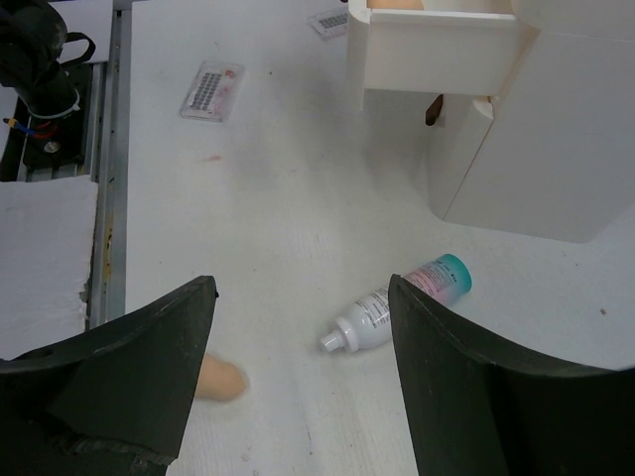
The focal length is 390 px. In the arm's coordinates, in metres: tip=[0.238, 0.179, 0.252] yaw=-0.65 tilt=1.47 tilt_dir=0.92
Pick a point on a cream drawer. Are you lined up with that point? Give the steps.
Cream drawer: at (459, 47)
Where the gripper would land if it went straight down: (296, 407)
Offset right in the image: about 0.113 m
Offset up in the image: about 0.215 m
Image right, in the arm's axes = (cos(yaw), sin(yaw)) = (cos(-0.65), sin(-0.65)) = (0.796, -0.605)
Image up, in the arm's axes = (-sin(yaw), cos(yaw)) = (0.605, 0.796)
Move = offset right * image right + offset up * image up = 0.113 * (0.796, -0.605) + 0.215 * (0.605, 0.796) = (0.220, 0.103) m
Goal = tip + move = (0.238, 0.179) + (0.220, 0.103) = (0.458, 0.282) m
Length of the move = sqrt(0.220^2 + 0.103^2) = 0.243 m
Lined up (within 0.02 m)? 0.243 >= 0.02, so no
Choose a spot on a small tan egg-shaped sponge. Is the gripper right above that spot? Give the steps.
Small tan egg-shaped sponge: at (221, 381)
Where the gripper would land if it went straight down: (296, 407)
Offset right in the image: about -0.064 m
Offset up in the image: about 0.014 m
Image right, in the arm's axes = (cos(yaw), sin(yaw)) = (cos(-0.65), sin(-0.65)) = (0.796, -0.605)
Image up, in the arm's axes = (-sin(yaw), cos(yaw)) = (0.605, 0.796)
Move = offset right * image right + offset up * image up = -0.064 * (0.796, -0.605) + 0.014 * (0.605, 0.796) = (-0.042, 0.050) m
Goal = tip + move = (0.238, 0.179) + (-0.042, 0.050) = (0.196, 0.229) m
Length of the move = sqrt((-0.042)^2 + 0.050^2) = 0.065 m
Lined up (within 0.02 m)? 0.065 >= 0.02, so no
